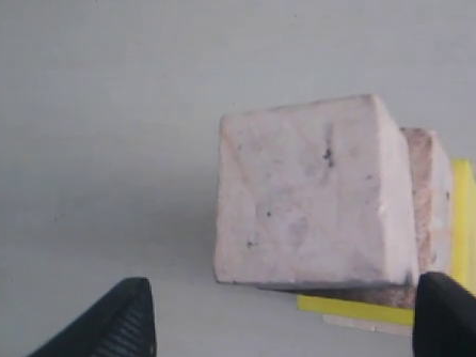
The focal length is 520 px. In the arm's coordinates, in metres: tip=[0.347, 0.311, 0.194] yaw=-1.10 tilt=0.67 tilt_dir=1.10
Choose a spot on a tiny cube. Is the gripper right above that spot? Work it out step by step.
Tiny cube: pixel (306, 193)
Spot straight below the gripper: (365, 295)
Gap right in the picture ≈ 0.007 m, after correcting for the viewing angle (in raw pixels, the point is left of the landing spot)
Gap up in the picture ≈ 0.027 m
Picture right, in the arm's axes = (cos(yaw), sin(yaw)) = (cos(-1.10), sin(-1.10)) = (0.454, -0.891)
Picture up, in the arm's axes = (-sin(yaw), cos(yaw)) = (0.891, 0.454)
Move = gap right × picture right + gap up × picture up = 0.007 × (0.454, -0.891) + 0.027 × (0.891, 0.454) = (0.027, 0.006) m
Target = tip + move = (0.347, 0.311) + (0.027, 0.006) = (0.374, 0.317) m
Length of the move = √(0.027² + 0.006²) = 0.028 m
Lined up (within 0.02 m)? 0.028 ≥ 0.02, so no
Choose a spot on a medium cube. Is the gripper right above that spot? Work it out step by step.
Medium cube: pixel (431, 198)
Spot straight below the gripper: (365, 295)
Gap right in the picture ≈ 0.028 m
Gap up in the picture ≈ 0.029 m
Picture right, in the arm's axes = (cos(yaw), sin(yaw)) = (cos(-1.10), sin(-1.10)) = (0.454, -0.891)
Picture up, in the arm's axes = (-sin(yaw), cos(yaw)) = (0.891, 0.454)
Move = gap right × picture right + gap up × picture up = 0.028 × (0.454, -0.891) + 0.029 × (0.891, 0.454) = (0.039, -0.012) m
Target = tip + move = (0.347, 0.311) + (0.039, -0.012) = (0.386, 0.299) m
Length of the move = √(0.039² + (-0.012)²) = 0.041 m
Lined up (within 0.02 m)? 0.041 ≥ 0.02, so no
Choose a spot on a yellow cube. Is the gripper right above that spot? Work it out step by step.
Yellow cube: pixel (463, 221)
Spot straight below the gripper: (365, 295)
Gap right in the picture ≈ 0.032 m
Gap up in the picture ≈ 0.026 m
Picture right, in the arm's axes = (cos(yaw), sin(yaw)) = (cos(-1.10), sin(-1.10)) = (0.454, -0.891)
Picture up, in the arm's axes = (-sin(yaw), cos(yaw)) = (0.891, 0.454)
Move = gap right × picture right + gap up × picture up = 0.032 × (0.454, -0.891) + 0.026 × (0.891, 0.454) = (0.038, -0.017) m
Target = tip + move = (0.347, 0.311) + (0.038, -0.017) = (0.385, 0.294) m
Length of the move = √(0.038² + (-0.017)²) = 0.042 m
Lined up (within 0.02 m)? 0.042 ≥ 0.02, so no
